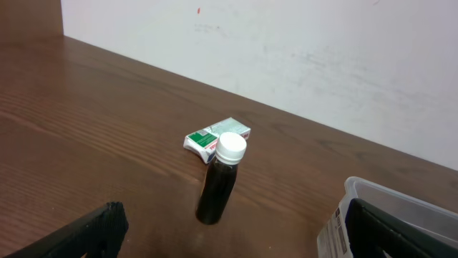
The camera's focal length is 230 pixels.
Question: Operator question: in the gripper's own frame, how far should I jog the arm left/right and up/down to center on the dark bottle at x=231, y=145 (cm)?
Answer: right by 0.1, then down by 4.4

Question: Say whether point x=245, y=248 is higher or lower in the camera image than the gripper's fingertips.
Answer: lower

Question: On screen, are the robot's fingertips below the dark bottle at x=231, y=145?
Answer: yes

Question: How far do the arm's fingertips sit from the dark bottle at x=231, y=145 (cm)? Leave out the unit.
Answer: 13.7

